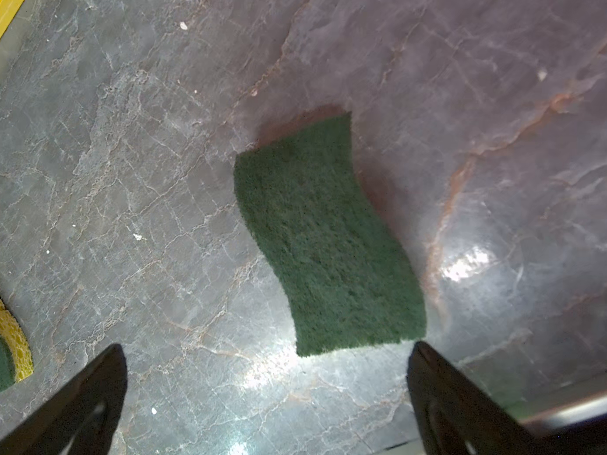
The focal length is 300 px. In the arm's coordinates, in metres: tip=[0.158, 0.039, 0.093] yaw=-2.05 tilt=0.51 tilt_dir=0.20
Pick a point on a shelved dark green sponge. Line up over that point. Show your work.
Shelved dark green sponge: at (337, 259)
Spot straight below the gripper: (305, 289)
Gap right in the picture: about 0.015 m
Gap up in the picture: about 0.017 m
Picture right, in the arm's axes = (cos(yaw), sin(yaw)) = (cos(-2.05), sin(-2.05)) = (-0.461, -0.887)
Picture up, in the arm's axes = (-sin(yaw), cos(yaw)) = (0.887, -0.461)
Move = gap right * picture right + gap up * picture up = 0.015 * (-0.461, -0.887) + 0.017 * (0.887, -0.461) = (0.008, -0.021) m
New position = tip + move = (0.158, 0.039) + (0.008, -0.021) = (0.166, 0.018) m
Length of the move = sqrt(0.008^2 + (-0.021)^2) = 0.022 m
Lined up to begin with (within 0.02 m)? 0.022 >= 0.02, so no
